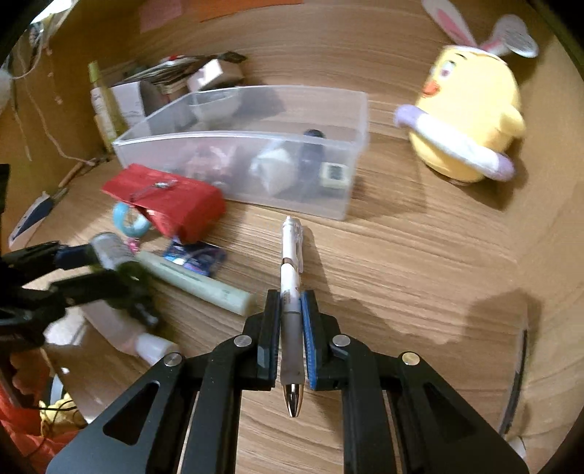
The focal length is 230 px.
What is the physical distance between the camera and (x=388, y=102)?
11.13 inches

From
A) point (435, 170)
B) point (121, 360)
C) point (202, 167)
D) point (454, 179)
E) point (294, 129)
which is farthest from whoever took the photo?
point (294, 129)

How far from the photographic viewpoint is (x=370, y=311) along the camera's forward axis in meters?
0.135

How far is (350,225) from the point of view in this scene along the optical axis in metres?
0.183

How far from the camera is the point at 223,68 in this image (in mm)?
272

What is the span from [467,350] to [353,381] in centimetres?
12.1

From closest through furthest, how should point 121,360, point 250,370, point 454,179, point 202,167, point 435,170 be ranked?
point 250,370, point 121,360, point 202,167, point 454,179, point 435,170

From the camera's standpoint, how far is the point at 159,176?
0.192 m

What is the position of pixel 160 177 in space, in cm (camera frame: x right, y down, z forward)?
(-12.7, -6.5, 19.2)

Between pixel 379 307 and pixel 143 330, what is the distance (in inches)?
6.14

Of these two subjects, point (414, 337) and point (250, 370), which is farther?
point (414, 337)

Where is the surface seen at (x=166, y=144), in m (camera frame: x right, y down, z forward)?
(-0.109, -0.087, 0.167)

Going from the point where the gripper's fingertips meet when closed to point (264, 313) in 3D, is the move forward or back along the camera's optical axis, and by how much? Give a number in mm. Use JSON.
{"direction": "back", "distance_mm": 34}

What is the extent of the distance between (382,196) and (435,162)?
8.2 centimetres

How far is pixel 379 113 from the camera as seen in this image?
0.303 meters

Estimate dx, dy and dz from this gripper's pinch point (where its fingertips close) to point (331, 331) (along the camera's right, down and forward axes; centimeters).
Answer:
(1.7, 0.0, -4.4)

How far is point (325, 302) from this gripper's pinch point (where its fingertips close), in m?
0.027

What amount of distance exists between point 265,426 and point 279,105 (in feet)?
1.077

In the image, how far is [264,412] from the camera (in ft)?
0.326

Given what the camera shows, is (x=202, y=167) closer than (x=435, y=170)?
Yes

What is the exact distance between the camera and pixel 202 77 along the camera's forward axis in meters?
0.279

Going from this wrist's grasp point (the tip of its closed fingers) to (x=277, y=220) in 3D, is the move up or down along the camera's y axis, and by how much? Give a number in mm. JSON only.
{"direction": "up", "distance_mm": 55}

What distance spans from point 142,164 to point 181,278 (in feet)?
0.491

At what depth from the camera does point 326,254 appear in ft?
0.545

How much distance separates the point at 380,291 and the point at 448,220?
117mm

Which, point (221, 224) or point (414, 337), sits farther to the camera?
point (221, 224)

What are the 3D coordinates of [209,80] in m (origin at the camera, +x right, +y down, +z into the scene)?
(-0.128, -0.262, 0.279)
